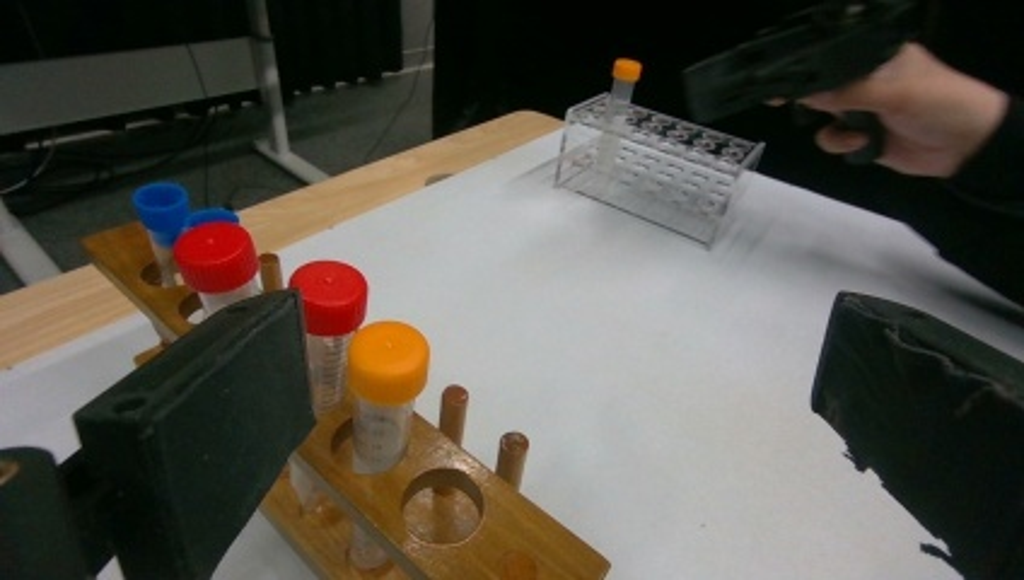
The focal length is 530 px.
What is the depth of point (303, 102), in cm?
221.9
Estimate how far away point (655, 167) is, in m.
0.43
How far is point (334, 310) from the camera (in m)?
0.14
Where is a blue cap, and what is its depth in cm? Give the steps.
Pixel: (160, 199)
Opposite edges: (160, 182), (160, 242)
Size in pixels = 242 - 182 = 60 px
Physical size: about 2.2 cm
Distance = focal length * physical size / size in pixels = 530 * 2.2 / 60 = 19.4 cm
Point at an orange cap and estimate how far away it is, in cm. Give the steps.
Pixel: (390, 349)
Opposite edges: (388, 322), (388, 404)
Size in pixels = 404 - 322 = 82 px
Physical size: about 2.1 cm
Distance = focal length * physical size / size in pixels = 530 * 2.1 / 82 = 13.6 cm
